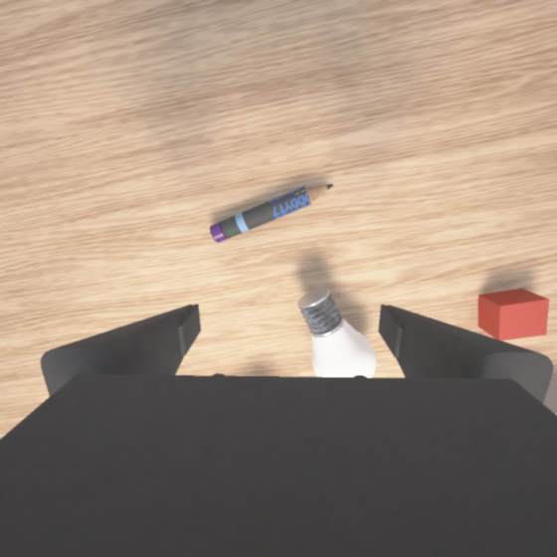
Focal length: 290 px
Q1. Please give the three-axis offset from the jaws to the spot at (501, 24). (in m) Number only. Count left and down and forward as positive.
A1. (-0.128, -0.157, 0.085)

Q2. Please give the three-axis offset from the jaws to the bulb at (334, 339). (in m) Number only. Count left and down and forward as positive.
A2. (-0.032, 0.037, 0.045)

Q3. Please give the three-axis offset from the jaws to the marker at (267, 212). (in m) Number only. Use signs: + is left and down and forward.
A3. (0.015, -0.046, 0.070)

